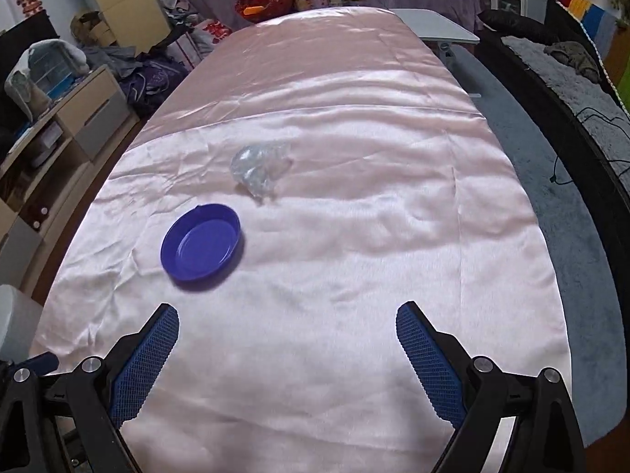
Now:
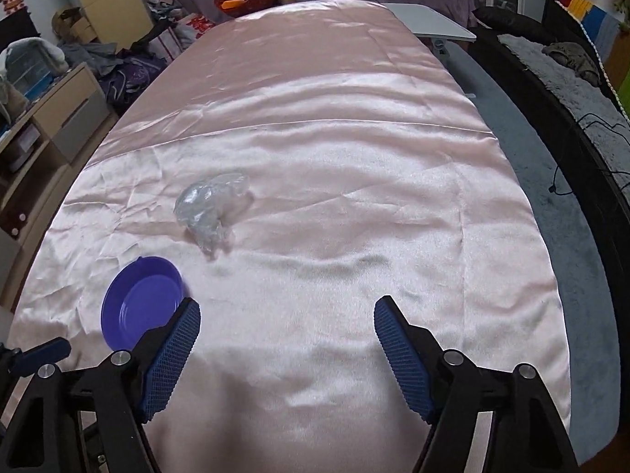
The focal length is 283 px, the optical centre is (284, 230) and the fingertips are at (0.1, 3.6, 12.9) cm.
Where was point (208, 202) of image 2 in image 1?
[258, 160]
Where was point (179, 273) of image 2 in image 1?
[237, 214]
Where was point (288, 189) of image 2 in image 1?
[319, 154]
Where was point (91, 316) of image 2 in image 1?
[148, 258]
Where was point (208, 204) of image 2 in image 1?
[258, 162]
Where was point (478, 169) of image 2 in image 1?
[469, 139]
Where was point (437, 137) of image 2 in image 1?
[435, 116]
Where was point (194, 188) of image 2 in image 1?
[247, 149]
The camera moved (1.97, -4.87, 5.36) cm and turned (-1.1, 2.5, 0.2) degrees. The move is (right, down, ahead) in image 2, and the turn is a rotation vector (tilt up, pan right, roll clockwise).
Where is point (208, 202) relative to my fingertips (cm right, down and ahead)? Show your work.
Match in image 1: (258, 160)
Lens distortion: small
With the camera's turn undone = (258, 160) rotated by (1.1, -2.5, -0.2) degrees = (245, 154)
Parallax in y = 154 − 202 = -48 px
Pixels from centre = 154 − 230 = -76 px
Depth = (focal length × move down − pixels from centre × move ahead) / parallax = (283 × (-4.87) − (-76) × 5.36) / (-48) = (-1378.21 − (-407.36)) / (-48) = -970.85 / (-48) = 20.2 cm
Right of the camera = (x − centre x) × depth / focal length = (208 − 284) × 20.2 / 283 = -5.4 cm
Down from the camera = (y − centre y) × depth / focal length = (202 − 230) × 20.2 / 283 = -2.0 cm
From the fingertips = (right, down, depth) − fingertips = (-5.4, -2.0, 20.2) − (0.1, 3.6, 12.9) = (-5.5, -5.6, 7.3) cm
Between the fingers? no
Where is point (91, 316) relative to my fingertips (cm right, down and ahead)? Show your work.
Match in image 1: (148, 258)
Lens distortion: too large to triangulate
Depth by eye ≈ 19.1 cm
Right of the camera ≈ -16.3 cm
Down from the camera ≈ 7.3 cm
From the fingertips = (right, down, depth) − fingertips = (-16.3, 7.3, 19.1) − (0.1, 3.6, 12.9) = (-16.4, 3.7, 6.2) cm
Between the fingers? no
